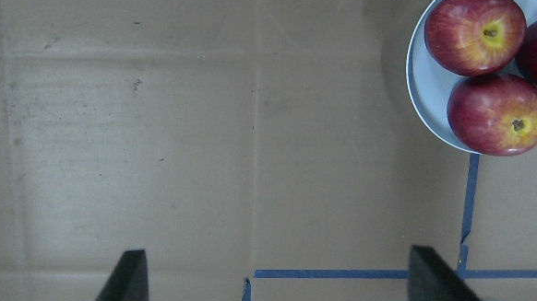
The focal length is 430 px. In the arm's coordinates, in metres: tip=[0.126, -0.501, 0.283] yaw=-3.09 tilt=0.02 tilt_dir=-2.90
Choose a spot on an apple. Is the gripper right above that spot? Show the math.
Apple: pixel (476, 26)
Going straight down, the gripper lands at: (251, 134)
Offset right in the picture: about 0.187 m
Offset up in the picture: about 0.099 m
Picture right, in the arm's axes = (cos(yaw), sin(yaw)) = (cos(-3.09), sin(-3.09)) = (-0.999, -0.052)
Picture up, in the arm's axes = (-sin(yaw), cos(yaw)) = (0.052, -0.999)
Move = offset right * picture right + offset up * picture up = 0.187 * (-0.999, -0.052) + 0.099 * (0.052, -0.999) = (-0.182, -0.109) m
Goal = tip + move = (0.126, -0.501) + (-0.182, -0.109) = (-0.056, -0.610) m
Length of the move = sqrt((-0.182)^2 + (-0.109)^2) = 0.212 m
Lined up (within 0.02 m)? 0.212 >= 0.02, so no
